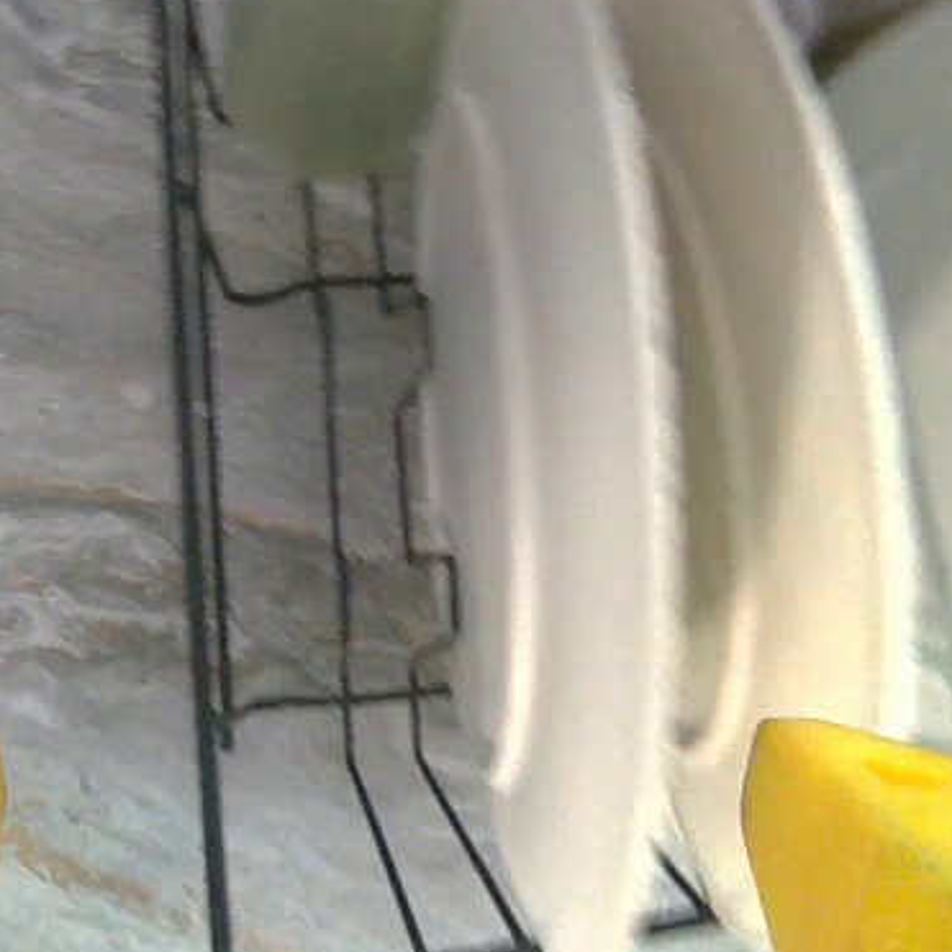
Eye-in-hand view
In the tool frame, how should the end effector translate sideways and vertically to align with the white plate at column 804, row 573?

2.9 inches to the right, then 1.1 inches down

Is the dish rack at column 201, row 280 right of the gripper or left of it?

Left

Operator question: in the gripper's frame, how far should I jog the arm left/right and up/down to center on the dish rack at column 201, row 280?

2.6 inches to the left, then 2.2 inches down

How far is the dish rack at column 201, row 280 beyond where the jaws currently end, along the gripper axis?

11.8 inches

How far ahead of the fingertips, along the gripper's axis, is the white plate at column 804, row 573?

2.8 inches

